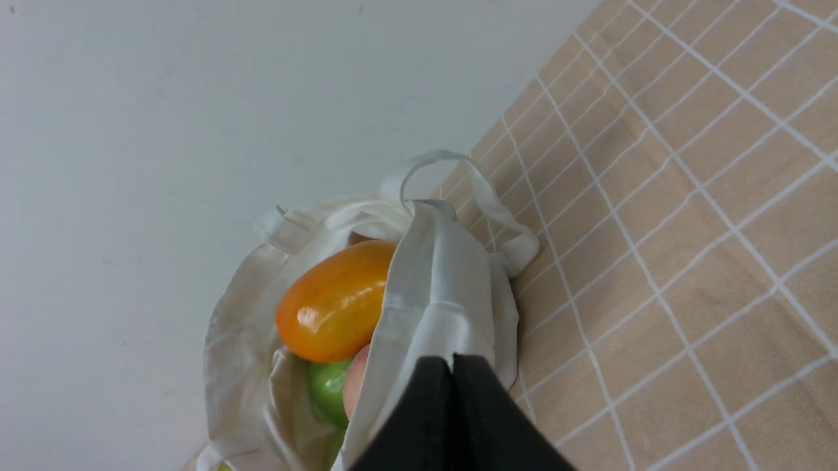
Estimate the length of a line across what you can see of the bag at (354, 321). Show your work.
Actual size: about 24.1 cm
Edge pixels: (204, 376), (532, 258)
Size in pixels = sqrt((532 - 204)^2 + (376 - 258)^2) = 349 px
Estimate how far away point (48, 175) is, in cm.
55.6
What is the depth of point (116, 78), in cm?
51.4
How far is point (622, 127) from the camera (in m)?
0.429
